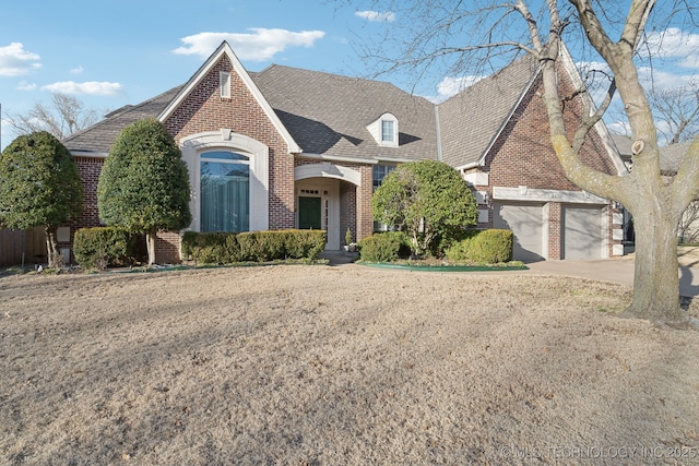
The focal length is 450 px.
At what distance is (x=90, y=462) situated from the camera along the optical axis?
8.46 ft

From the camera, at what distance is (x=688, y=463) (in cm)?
281

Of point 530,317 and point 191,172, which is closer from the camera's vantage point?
point 530,317

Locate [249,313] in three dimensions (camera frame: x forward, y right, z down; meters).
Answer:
(6.02, -1.34, 1.09)

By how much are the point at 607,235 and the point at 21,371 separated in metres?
18.1

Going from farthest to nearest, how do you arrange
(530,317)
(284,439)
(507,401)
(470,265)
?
(470,265) → (530,317) → (507,401) → (284,439)

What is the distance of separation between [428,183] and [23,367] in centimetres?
1032

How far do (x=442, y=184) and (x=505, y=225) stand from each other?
4124mm

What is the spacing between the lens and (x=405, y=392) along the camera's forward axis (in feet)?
12.0

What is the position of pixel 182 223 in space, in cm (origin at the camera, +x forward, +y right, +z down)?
(1119, -417, -25)

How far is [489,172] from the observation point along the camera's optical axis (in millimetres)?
15133

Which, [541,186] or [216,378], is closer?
[216,378]

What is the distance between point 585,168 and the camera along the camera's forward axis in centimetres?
701

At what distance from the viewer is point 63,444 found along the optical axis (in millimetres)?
2758

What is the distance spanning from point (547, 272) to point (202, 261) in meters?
9.03

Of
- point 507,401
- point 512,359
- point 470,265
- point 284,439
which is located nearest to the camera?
point 284,439

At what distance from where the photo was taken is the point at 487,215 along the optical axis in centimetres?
1505

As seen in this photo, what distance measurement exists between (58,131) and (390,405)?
138 ft

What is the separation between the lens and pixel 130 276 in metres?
9.50

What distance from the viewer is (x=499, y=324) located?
225 inches

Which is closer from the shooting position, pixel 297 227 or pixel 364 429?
pixel 364 429

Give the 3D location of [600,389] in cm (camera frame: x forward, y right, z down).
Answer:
(384, 215, 134)

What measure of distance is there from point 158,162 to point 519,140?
11.6m
